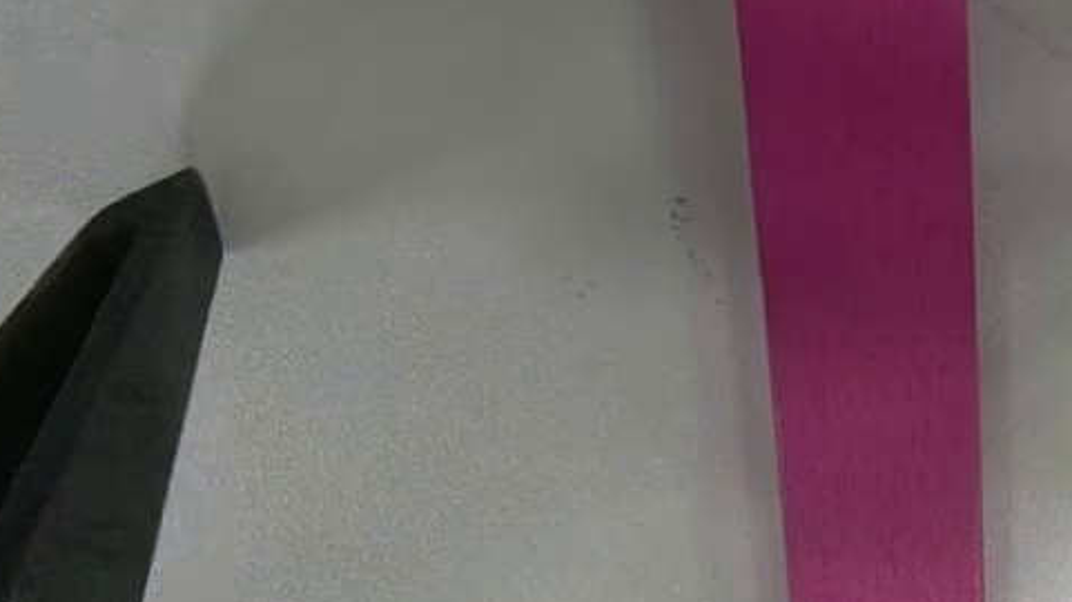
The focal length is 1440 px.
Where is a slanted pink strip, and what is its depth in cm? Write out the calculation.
Position in the image: (859, 159)
Edges: (749, 163), (973, 152)
Apparent size = √((973 − 749)² + (163 − 152)²) = 224 px
Actual size ≈ 1.8 cm
Depth = focal length × actual size / apparent size = 1440 × 1.8 / 224 = 11.6 cm
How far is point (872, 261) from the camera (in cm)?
11.9
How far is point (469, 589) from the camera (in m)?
0.140
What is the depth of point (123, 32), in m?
0.118
